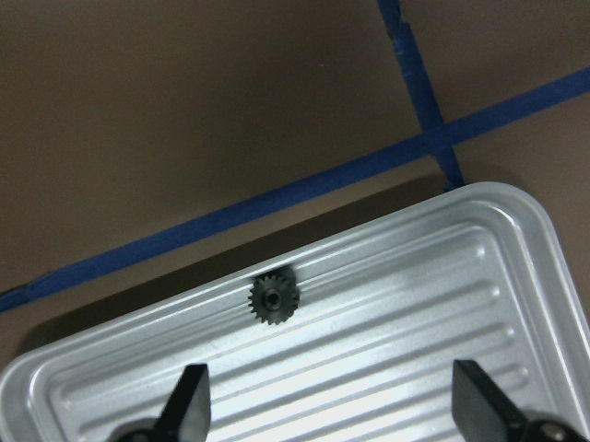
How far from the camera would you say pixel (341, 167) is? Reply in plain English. Looking through the camera, pixel (341, 167) is about 7.7 in away.
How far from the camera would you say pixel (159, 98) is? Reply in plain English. Looking through the camera, pixel (159, 98) is about 7.8 in away.
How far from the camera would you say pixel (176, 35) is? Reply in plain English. Looking through the camera, pixel (176, 35) is about 7.7 in away.
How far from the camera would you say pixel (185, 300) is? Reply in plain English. Looking through the camera, pixel (185, 300) is about 7.8 in away.
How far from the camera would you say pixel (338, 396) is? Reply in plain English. Looking through the camera, pixel (338, 396) is about 8.0 in away.
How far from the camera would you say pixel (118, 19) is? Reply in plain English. Looking through the camera, pixel (118, 19) is about 7.7 in away.
